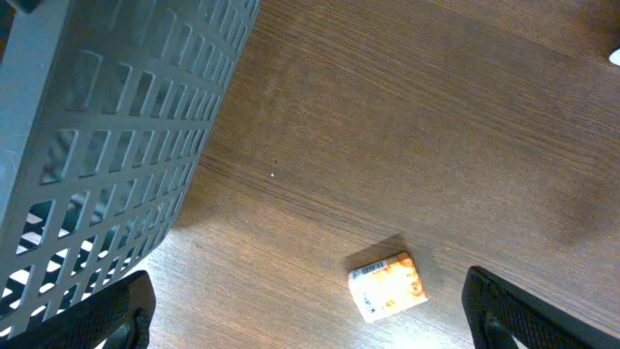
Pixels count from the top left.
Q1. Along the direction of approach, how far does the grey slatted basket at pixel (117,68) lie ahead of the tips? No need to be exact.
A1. 9cm.

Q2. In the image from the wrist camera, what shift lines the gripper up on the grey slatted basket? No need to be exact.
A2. Left by 9cm, then up by 5cm.

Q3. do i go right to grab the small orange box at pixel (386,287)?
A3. Yes.

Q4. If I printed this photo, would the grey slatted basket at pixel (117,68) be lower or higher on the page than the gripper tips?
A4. Higher.

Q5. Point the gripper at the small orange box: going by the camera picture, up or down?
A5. Down.

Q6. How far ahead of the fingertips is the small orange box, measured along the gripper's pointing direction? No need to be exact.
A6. 19cm.

